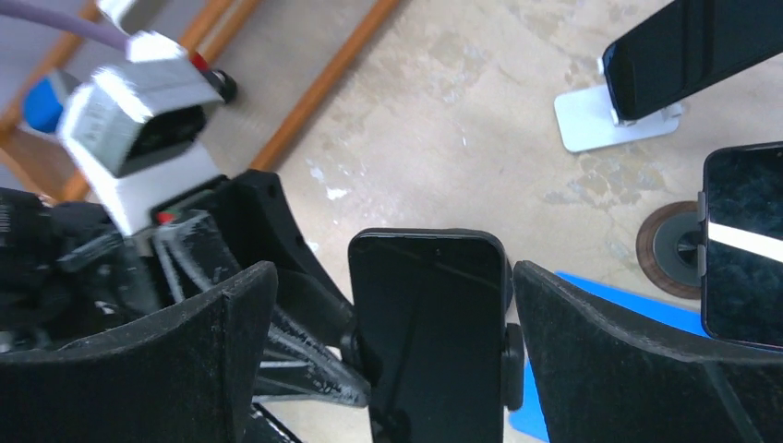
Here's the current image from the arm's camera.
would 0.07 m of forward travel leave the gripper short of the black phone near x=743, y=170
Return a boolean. True
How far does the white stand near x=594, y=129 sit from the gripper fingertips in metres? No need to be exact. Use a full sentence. The distance from the fingertips to the white stand near x=594, y=129 is 0.35 m.
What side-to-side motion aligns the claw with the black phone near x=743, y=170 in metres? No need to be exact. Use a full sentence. Centering the tool tip on the black phone near x=743, y=170 calls for a sideways translation of 0.26 m to the right.
